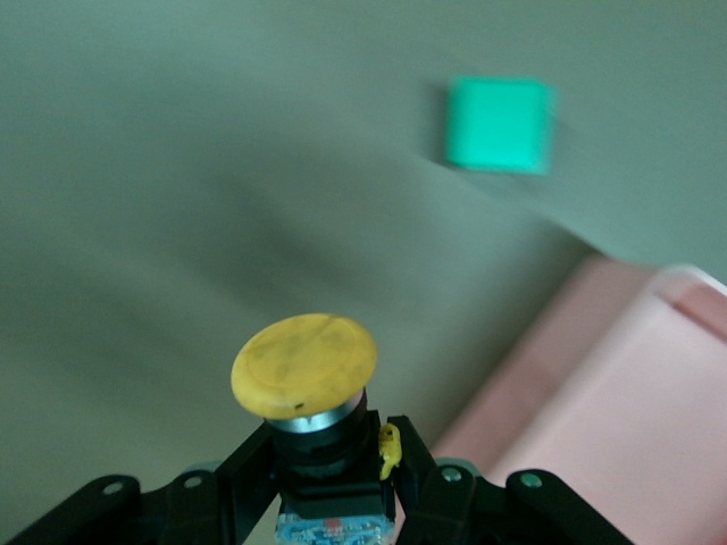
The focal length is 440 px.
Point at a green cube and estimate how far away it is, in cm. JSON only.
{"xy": [501, 118], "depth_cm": 24.1}
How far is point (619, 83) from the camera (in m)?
0.277
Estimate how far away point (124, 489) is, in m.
0.106
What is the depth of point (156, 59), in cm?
29.7
